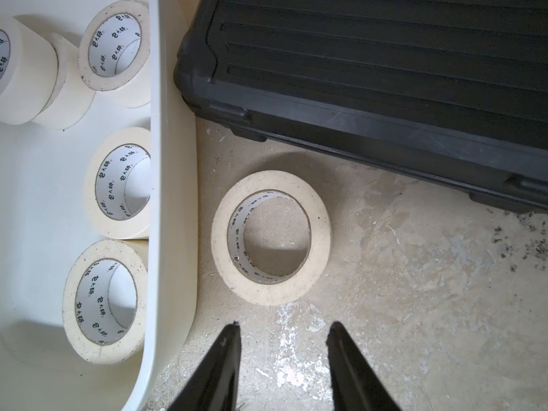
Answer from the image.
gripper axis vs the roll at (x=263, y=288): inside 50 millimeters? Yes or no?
No.

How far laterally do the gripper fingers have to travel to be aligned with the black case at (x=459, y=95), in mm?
Right by 115 millimeters.

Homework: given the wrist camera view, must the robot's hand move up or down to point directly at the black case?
Up.

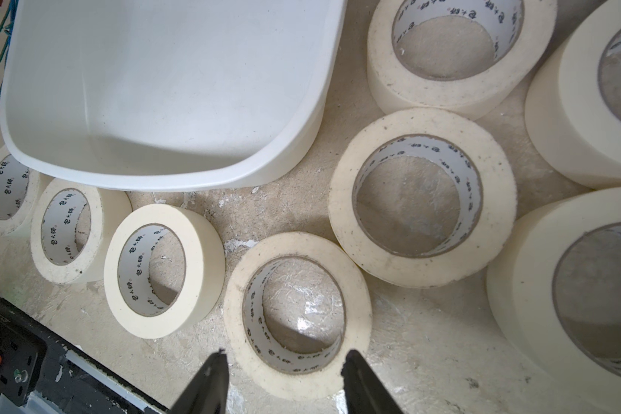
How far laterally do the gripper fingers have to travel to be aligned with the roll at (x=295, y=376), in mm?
Right by 9 millimeters.

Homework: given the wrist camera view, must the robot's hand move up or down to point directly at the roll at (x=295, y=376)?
Down.

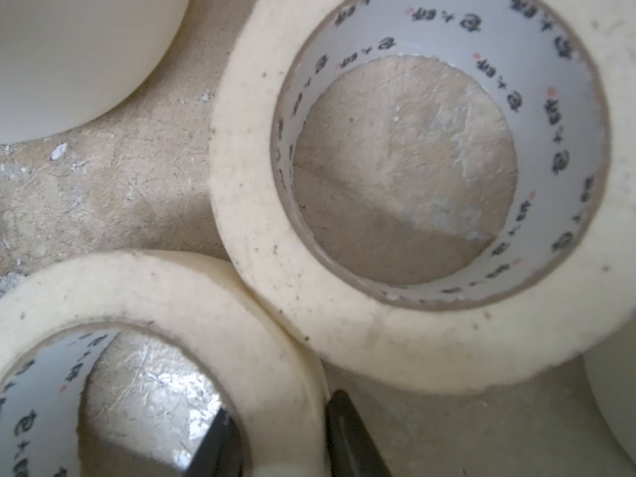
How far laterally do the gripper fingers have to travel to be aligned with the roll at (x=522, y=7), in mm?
Right by 60 millimeters.

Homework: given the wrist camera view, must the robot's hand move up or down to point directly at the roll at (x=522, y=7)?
Up.

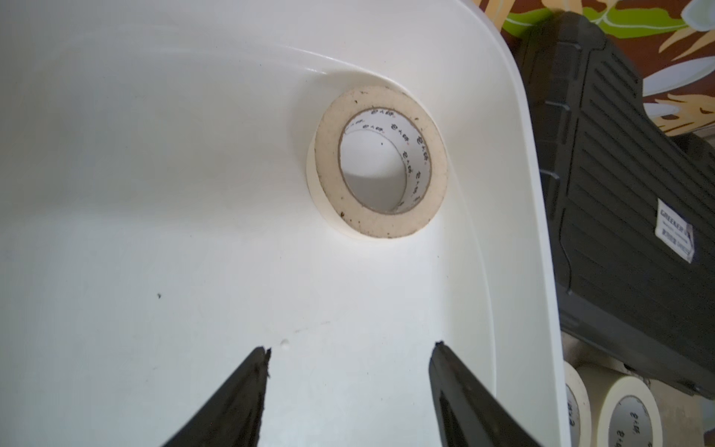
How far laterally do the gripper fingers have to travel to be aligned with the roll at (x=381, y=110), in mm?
Right by 21 millimeters.

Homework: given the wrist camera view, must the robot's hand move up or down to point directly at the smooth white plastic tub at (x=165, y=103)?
Up.

